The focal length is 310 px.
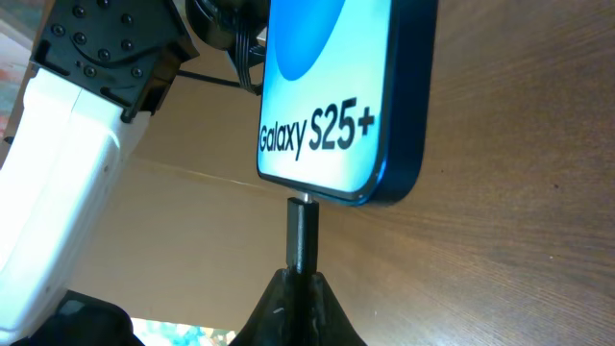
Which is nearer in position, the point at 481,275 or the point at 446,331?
the point at 481,275

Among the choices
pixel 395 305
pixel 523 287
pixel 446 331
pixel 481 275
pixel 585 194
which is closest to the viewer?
pixel 585 194

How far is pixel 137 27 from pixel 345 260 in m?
0.496

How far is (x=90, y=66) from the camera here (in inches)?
7.18

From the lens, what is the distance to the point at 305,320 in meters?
0.079

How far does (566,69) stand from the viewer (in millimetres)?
258

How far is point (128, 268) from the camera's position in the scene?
31.36 inches

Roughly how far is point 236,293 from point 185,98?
0.545 metres

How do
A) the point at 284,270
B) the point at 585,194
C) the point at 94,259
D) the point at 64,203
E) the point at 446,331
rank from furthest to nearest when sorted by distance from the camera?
the point at 94,259, the point at 446,331, the point at 585,194, the point at 64,203, the point at 284,270

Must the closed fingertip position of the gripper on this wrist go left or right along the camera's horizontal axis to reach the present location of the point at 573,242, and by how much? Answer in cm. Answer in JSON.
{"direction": "right", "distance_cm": 19.5}

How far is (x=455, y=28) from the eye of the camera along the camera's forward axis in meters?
0.418

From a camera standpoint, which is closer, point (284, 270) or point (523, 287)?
point (284, 270)

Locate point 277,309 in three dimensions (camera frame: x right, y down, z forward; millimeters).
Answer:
(-6, 30, 68)

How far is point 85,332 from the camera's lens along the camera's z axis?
0.821ft

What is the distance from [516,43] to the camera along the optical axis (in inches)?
12.36

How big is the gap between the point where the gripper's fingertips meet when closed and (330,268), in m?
0.565

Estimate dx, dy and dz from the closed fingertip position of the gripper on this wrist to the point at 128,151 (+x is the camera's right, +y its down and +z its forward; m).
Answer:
(-0.122, -0.049, 0.120)

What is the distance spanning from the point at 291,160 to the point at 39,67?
21.1cm

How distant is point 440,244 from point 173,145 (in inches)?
27.48

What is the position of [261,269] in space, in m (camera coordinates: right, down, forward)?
(-0.121, 0.274, 0.875)

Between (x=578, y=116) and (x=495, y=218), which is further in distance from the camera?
(x=495, y=218)

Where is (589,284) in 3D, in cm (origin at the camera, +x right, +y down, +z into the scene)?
(19.2, 7.6, 20.9)

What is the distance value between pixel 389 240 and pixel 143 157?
2.151 ft

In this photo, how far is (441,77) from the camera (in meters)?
0.421

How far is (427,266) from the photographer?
36.3 centimetres

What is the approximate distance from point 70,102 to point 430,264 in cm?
36.7

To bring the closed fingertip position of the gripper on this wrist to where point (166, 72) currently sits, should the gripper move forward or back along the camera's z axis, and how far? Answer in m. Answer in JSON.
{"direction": "forward", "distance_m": 0.110}
